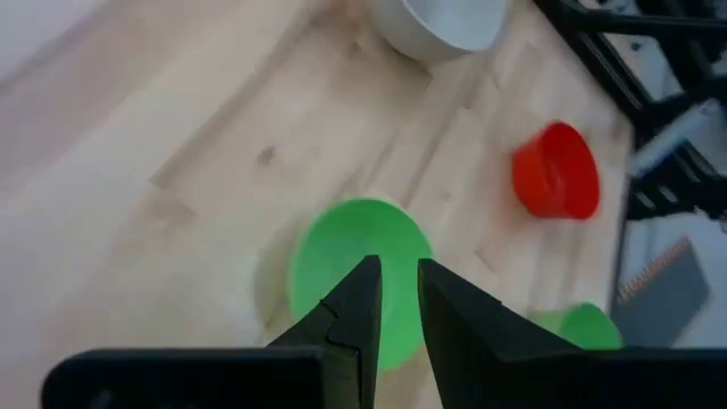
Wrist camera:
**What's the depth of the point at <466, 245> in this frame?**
37.2 cm.

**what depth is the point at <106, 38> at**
24.4 cm.

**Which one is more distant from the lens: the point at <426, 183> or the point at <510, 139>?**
The point at <510, 139>.

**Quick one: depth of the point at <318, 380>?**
3.6 cm.

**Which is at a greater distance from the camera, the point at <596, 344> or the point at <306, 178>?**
The point at <596, 344>.

